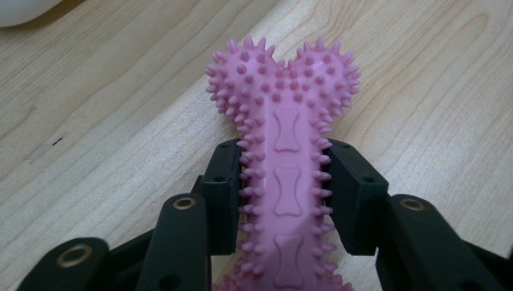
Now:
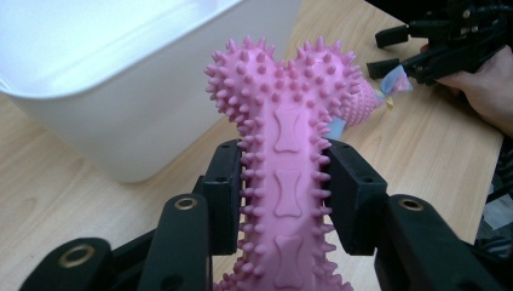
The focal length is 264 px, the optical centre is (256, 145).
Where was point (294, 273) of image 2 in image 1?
moved
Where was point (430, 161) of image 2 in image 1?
out of view
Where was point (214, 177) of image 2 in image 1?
on the gripper
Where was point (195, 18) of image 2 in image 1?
out of view
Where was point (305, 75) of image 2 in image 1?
moved
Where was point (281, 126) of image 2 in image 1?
moved
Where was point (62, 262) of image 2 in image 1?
on the gripper
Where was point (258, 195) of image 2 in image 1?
moved
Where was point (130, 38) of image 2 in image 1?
out of view
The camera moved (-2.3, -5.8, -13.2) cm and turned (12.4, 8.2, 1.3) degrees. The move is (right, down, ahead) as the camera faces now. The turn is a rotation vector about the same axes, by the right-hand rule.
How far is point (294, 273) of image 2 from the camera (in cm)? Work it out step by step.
Match in image 1: it moved, so can't triangulate
Depth: about 7.5 cm
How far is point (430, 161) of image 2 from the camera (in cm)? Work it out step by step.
Match in image 1: out of view, so can't triangulate
Depth: about 30.5 cm
